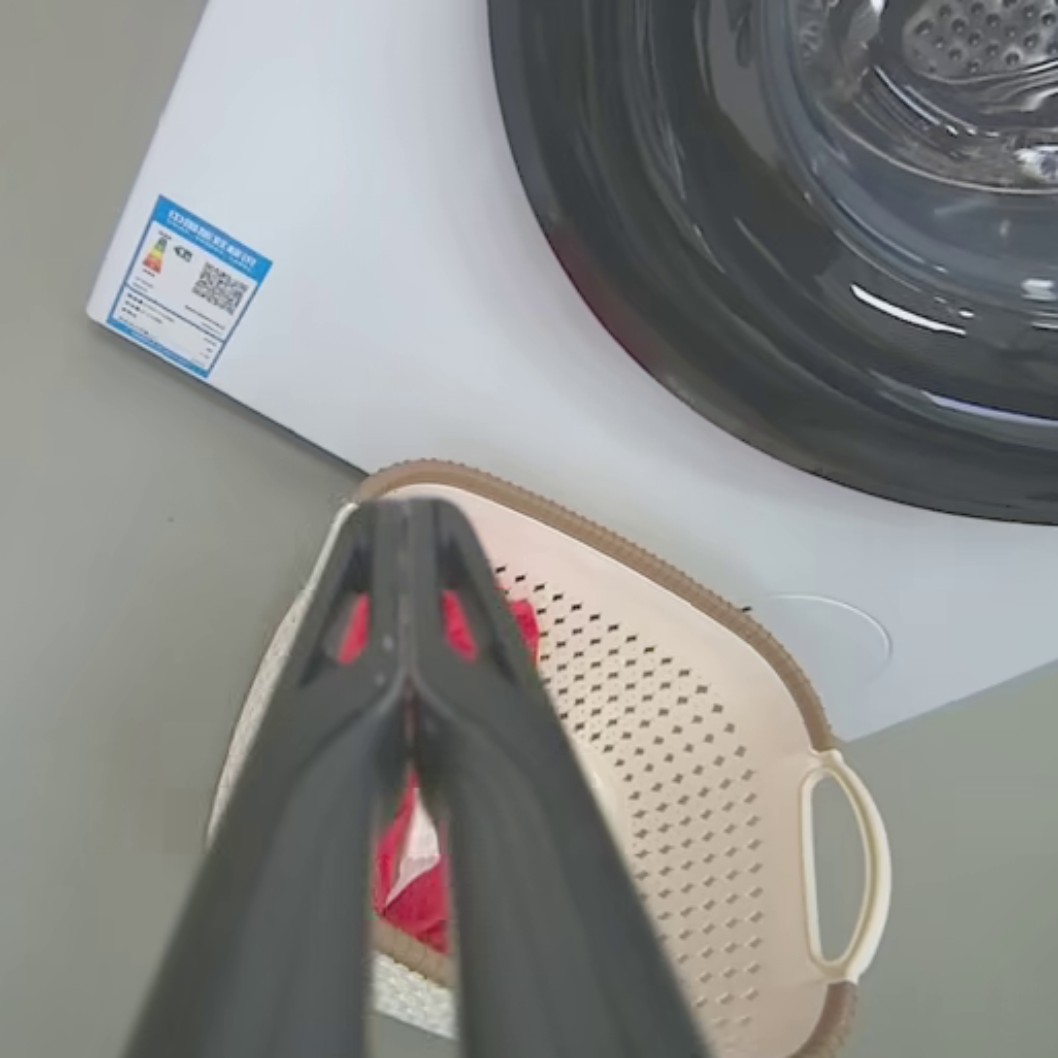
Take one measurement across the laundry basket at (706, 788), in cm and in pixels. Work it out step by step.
Actual size ≈ 27.0 cm
Edges: (517, 488), (851, 1018)
Apparent size = sqrt((851 - 517)^2 + (1018 - 488)^2) = 626 px
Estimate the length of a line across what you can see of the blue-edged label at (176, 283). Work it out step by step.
Actual size ≈ 6.8 cm
Edges: (132, 259), (240, 319)
Apparent size = sqrt((240 - 132)^2 + (319 - 259)^2) = 124 px
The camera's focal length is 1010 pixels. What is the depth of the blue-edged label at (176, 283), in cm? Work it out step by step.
Distance = focal length * actual size / apparent size = 1010 * 6.8 / 124 = 55.4 cm
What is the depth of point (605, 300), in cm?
46.4
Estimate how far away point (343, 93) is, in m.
0.451
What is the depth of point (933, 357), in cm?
45.3
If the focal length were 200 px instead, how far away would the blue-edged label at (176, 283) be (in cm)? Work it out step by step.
Distance = focal length * actual size / apparent size = 200 * 6.8 / 124 = 11.0 cm
